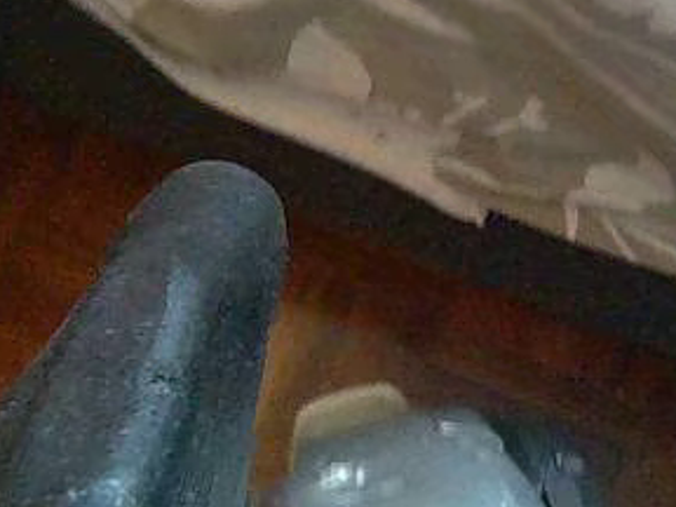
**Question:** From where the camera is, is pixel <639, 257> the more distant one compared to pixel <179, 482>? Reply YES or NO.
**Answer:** YES

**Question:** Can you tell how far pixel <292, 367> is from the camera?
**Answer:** ~60.0 cm

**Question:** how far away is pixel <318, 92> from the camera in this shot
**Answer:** ~36.7 cm

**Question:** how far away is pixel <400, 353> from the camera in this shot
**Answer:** ~59.0 cm

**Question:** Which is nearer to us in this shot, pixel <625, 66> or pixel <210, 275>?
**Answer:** pixel <210, 275>

